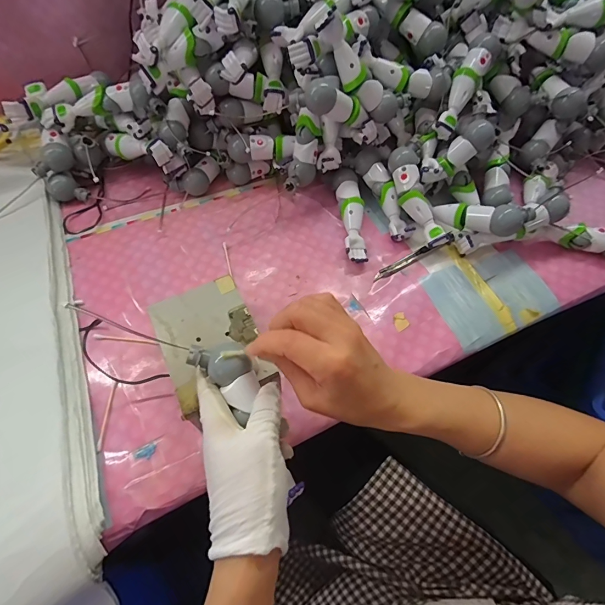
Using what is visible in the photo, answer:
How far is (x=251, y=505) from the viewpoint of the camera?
0.767 ft

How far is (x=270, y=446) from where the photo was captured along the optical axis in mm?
257

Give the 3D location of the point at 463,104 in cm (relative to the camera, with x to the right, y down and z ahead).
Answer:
(20.0, -24.5, 46.7)

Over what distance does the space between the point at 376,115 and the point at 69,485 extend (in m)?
0.513

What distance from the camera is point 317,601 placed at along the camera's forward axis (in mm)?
470

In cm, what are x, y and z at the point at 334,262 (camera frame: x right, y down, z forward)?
(4.1, -5.1, 48.4)

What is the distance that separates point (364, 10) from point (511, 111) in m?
0.240

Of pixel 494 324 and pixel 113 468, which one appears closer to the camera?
pixel 113 468

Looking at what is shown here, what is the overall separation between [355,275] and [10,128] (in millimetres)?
488

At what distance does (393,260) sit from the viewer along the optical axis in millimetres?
488

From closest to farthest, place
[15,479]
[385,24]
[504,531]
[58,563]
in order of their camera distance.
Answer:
1. [58,563]
2. [15,479]
3. [385,24]
4. [504,531]

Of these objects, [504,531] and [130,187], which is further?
[504,531]

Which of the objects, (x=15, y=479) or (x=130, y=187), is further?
(x=130, y=187)

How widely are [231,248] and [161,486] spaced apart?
28.1 centimetres

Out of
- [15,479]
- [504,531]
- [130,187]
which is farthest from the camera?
[504,531]

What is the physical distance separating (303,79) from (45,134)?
1.123ft

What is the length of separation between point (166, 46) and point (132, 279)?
0.899ft

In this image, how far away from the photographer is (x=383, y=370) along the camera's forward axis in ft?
0.968

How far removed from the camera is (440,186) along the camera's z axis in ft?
1.769

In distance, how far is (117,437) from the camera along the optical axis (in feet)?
1.209

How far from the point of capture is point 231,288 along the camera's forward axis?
1.297 ft

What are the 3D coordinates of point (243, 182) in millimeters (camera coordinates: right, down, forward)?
(-85, -172, 541)

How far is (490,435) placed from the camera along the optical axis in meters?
0.314
